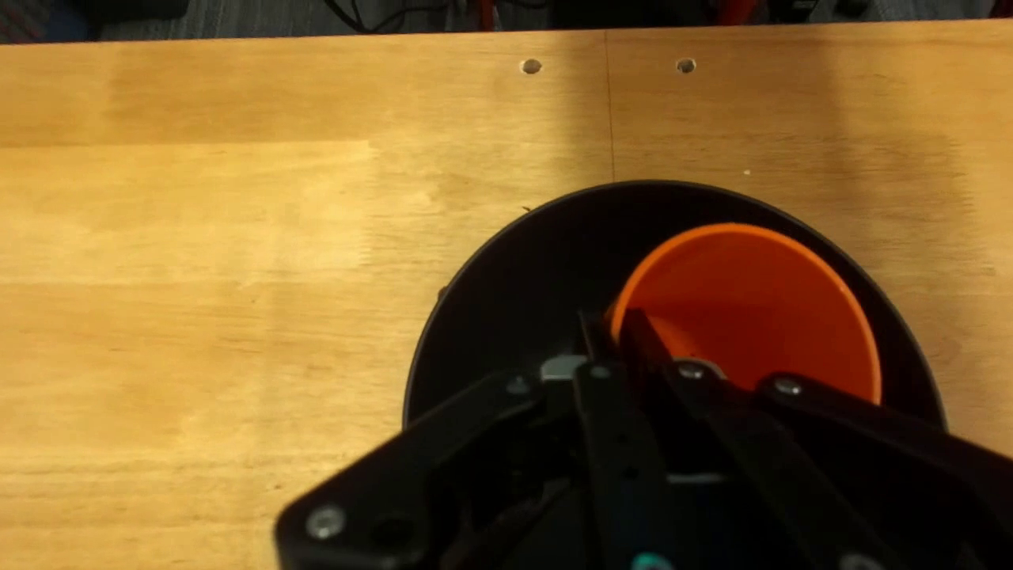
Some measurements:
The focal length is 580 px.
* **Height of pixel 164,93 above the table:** 0.0 cm.
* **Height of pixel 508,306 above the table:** 4.5 cm.
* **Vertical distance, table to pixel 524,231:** 6.4 cm.
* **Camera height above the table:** 26.4 cm.
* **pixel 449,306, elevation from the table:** 6.5 cm.
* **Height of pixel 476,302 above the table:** 5.6 cm.
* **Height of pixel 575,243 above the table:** 5.3 cm.
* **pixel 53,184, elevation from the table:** 0.0 cm.
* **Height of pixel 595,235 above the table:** 5.4 cm.
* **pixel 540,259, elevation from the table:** 5.3 cm.
